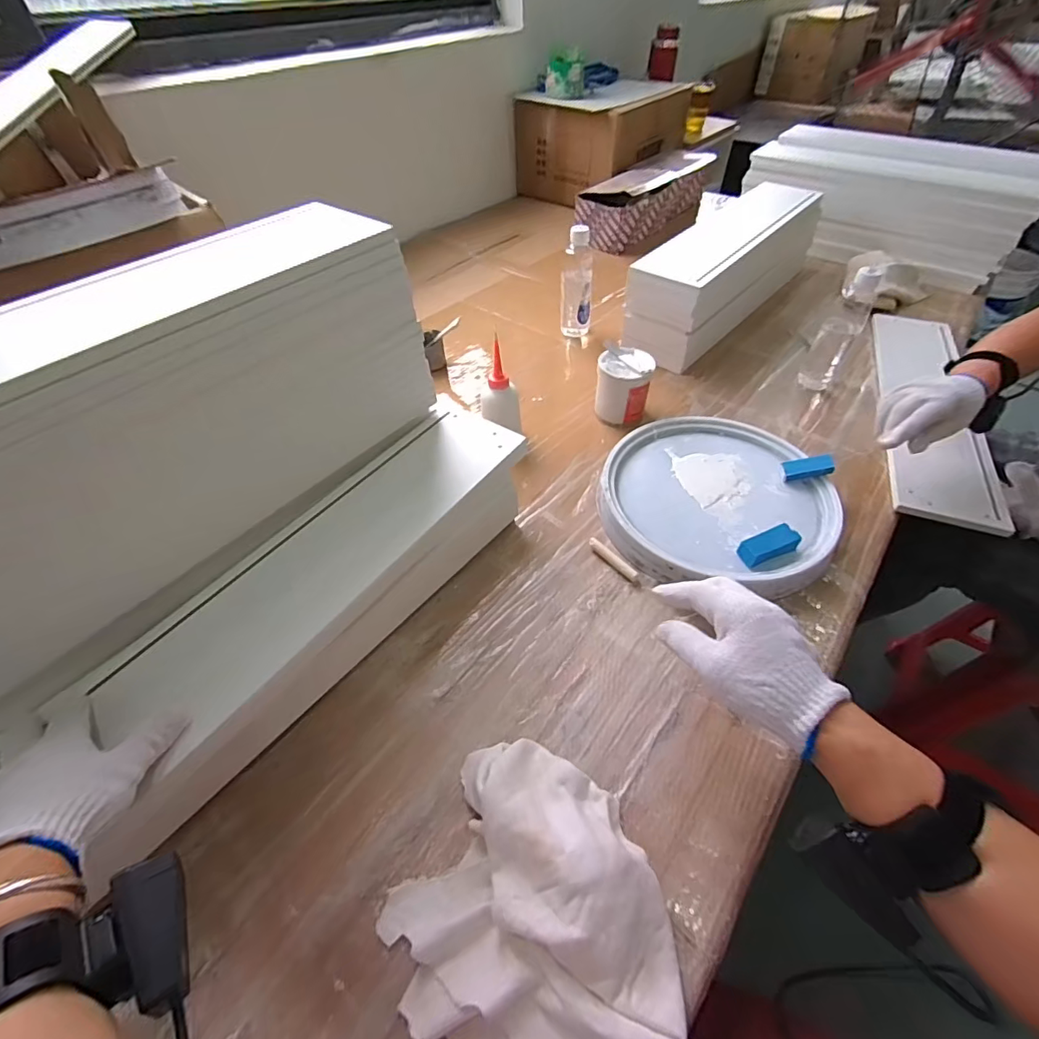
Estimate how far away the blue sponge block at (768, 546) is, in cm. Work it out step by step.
Opposite edges: (740, 559), (799, 533)
Real size ≈ 7.6 cm
Size in the image = √((799 - 740)² + (559 - 533)²) = 64 px
Focal length ≈ 490 px
Distance from the camera = focal length · real size / size in the image = 490 · 7.6 / 64 = 58.2 cm
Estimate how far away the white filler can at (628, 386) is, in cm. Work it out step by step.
Opposite edges: (624, 347), (624, 427)
Real size ≈ 12.6 cm
Size in the image = 427 - 347 = 80 px
Distance from the camera = focal length · real size / size in the image = 490 · 12.6 / 80 = 77.2 cm
